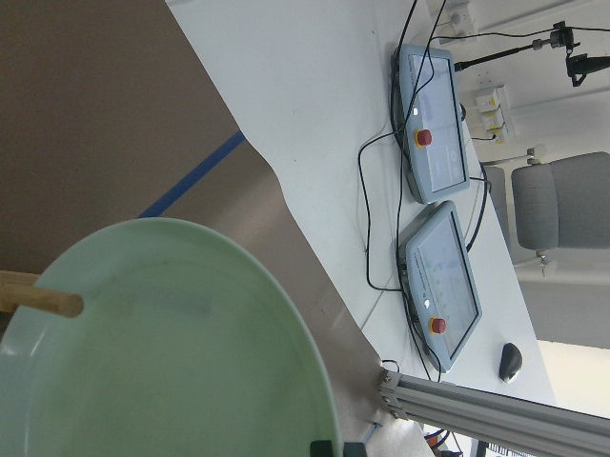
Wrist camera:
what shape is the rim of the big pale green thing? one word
Round
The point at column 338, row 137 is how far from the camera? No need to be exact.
705 mm.
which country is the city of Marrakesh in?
Morocco
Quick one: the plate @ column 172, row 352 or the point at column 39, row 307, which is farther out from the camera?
The plate @ column 172, row 352.
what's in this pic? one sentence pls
A pale green dish with a wooden stick at its edge sits in front of a white table holding two touchscreen controllers with red buttons, some cables and a computer mouse, with a grey chair behind.
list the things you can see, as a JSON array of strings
["pale green dish", "wooden stick", "two touchscreen controllers with red buttons", "black cables", "computer mouse", "metal bar", "grey chair", "white table", "blue tape"]
